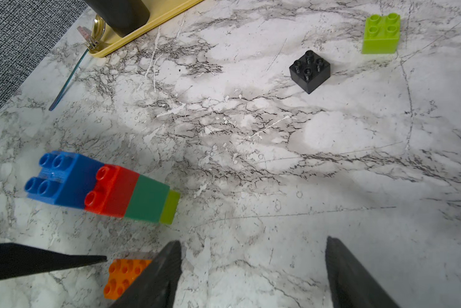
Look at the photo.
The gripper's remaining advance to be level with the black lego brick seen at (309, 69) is 17 centimeters.
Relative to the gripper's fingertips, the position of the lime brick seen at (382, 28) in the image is higher.
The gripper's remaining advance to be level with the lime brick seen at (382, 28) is 18 centimeters.
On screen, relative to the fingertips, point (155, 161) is higher.
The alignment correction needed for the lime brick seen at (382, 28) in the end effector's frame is 14 centimeters right and 8 centimeters up.
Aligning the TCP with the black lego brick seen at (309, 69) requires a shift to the right.
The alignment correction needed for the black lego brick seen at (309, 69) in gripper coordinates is 6 centimeters right and 5 centimeters up.
